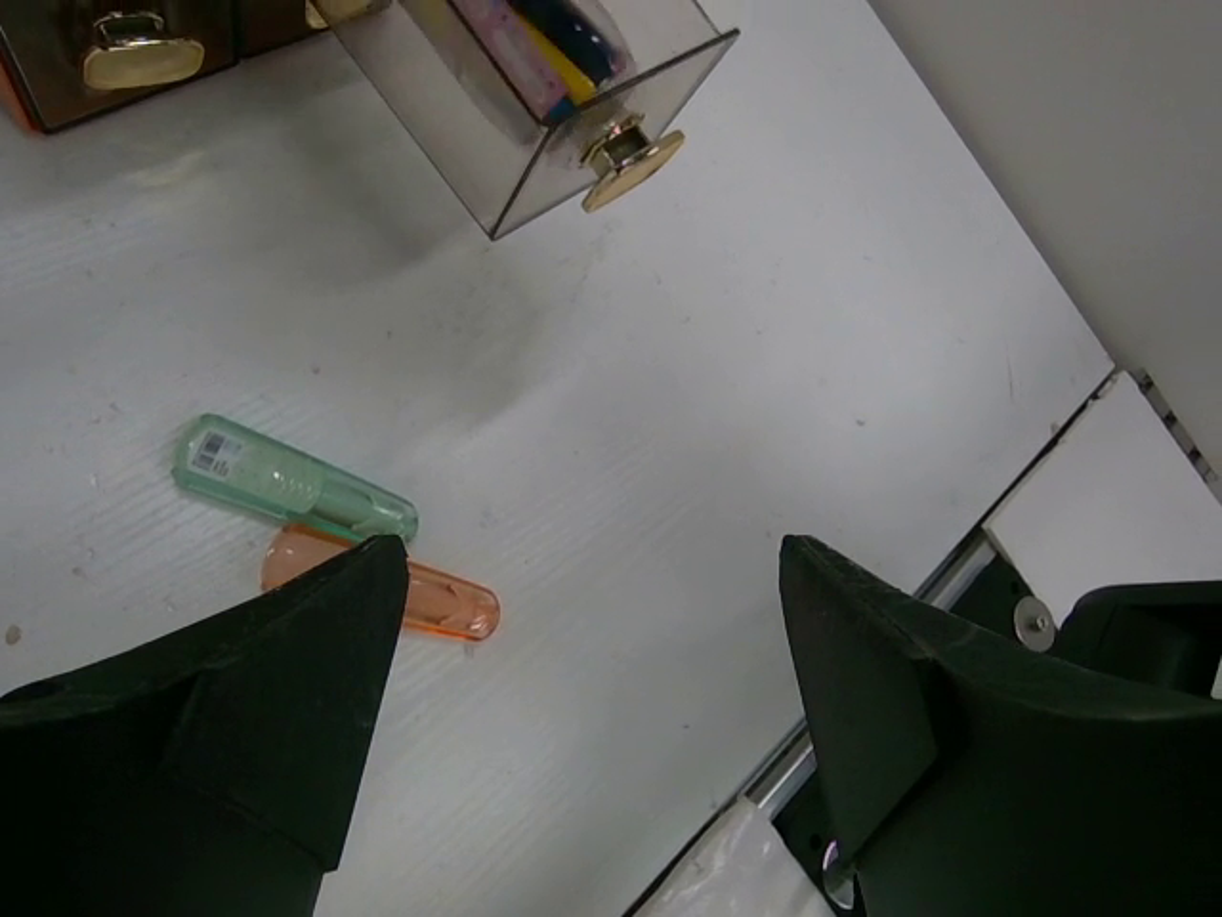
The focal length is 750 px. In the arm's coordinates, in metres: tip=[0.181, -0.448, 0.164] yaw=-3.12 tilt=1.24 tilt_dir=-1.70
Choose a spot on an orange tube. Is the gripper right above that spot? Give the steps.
Orange tube: at (430, 602)
Spot straight below the gripper: (445, 628)
Gap right in the image ≈ -0.007 m
Gap up in the image ≈ 0.008 m
Image right, in the arm's axes = (cos(yaw), sin(yaw)) = (cos(-3.12), sin(-3.12)) = (-1.000, -0.022)
Image up, in the arm's axes = (-sin(yaw), cos(yaw)) = (0.022, -1.000)
Move = gap right × image right + gap up × image up = -0.007 × (-1.000, -0.022) + 0.008 × (0.022, -1.000) = (0.007, -0.008) m
Target = tip + move = (0.181, -0.448) + (0.007, -0.008) = (0.188, -0.456) m
Distance to move = √(0.007² + (-0.008)²) = 0.011 m
Lined up (within 0.02 m)? 0.011 < 0.02, so yes
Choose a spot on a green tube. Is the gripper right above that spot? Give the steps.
Green tube: at (287, 480)
Spot straight below the gripper: (445, 628)
Gap right in the image ≈ -0.060 m
Gap up in the image ≈ 0.048 m
Image right, in the arm's axes = (cos(yaw), sin(yaw)) = (cos(-3.12), sin(-3.12)) = (-1.000, -0.022)
Image up, in the arm's axes = (-sin(yaw), cos(yaw)) = (0.022, -1.000)
Move = gap right × image right + gap up × image up = -0.060 × (-1.000, -0.022) + 0.048 × (0.022, -1.000) = (0.061, -0.047) m
Target = tip + move = (0.181, -0.448) + (0.061, -0.047) = (0.242, -0.495) m
Distance to move = √(0.061² + (-0.047)²) = 0.077 m
Lined up (within 0.02 m)? 0.077 ≥ 0.02, so no
